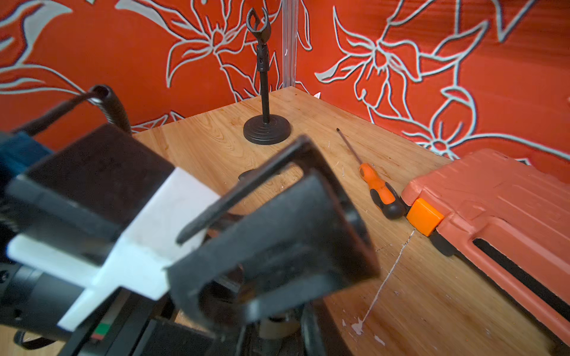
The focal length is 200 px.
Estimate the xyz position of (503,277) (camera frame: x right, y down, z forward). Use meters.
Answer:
(0.227, 0.098, 0.202)

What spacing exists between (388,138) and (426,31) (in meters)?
0.20

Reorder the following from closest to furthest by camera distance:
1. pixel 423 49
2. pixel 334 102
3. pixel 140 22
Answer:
pixel 423 49, pixel 140 22, pixel 334 102

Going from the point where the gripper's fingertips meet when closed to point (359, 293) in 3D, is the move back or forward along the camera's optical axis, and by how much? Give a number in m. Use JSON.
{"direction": "forward", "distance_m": 0.135}

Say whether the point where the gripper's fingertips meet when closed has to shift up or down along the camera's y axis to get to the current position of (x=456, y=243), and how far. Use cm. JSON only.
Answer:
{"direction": "down", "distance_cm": 2.5}

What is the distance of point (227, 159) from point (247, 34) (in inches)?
15.82

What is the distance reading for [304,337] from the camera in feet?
0.20

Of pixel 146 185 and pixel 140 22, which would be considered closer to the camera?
pixel 146 185

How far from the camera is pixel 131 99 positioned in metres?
0.50

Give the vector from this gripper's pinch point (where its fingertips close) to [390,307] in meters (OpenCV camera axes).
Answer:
(0.122, 0.087, 0.124)

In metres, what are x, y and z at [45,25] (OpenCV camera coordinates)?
(-0.438, -0.259, 0.373)

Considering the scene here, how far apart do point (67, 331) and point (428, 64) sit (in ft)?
1.90

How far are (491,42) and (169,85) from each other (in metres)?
0.68

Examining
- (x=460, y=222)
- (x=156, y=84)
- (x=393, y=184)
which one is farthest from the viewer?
(x=156, y=84)

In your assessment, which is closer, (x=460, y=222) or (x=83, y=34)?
(x=460, y=222)

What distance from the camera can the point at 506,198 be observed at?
25.1 centimetres

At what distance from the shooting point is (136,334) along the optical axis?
0.09 m

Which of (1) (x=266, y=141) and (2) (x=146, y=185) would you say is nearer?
(2) (x=146, y=185)

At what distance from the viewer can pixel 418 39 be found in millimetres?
402

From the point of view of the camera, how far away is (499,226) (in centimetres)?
22.5

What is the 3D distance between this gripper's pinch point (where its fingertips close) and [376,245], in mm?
224

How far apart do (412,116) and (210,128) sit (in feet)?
1.60

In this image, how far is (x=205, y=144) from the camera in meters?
0.46

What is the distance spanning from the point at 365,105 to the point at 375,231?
1.232 feet

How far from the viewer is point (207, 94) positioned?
1.997 ft

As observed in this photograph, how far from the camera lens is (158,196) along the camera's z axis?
6.7 cm

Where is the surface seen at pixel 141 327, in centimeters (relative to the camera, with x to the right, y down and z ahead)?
(-6.6, 6.9, 9.6)
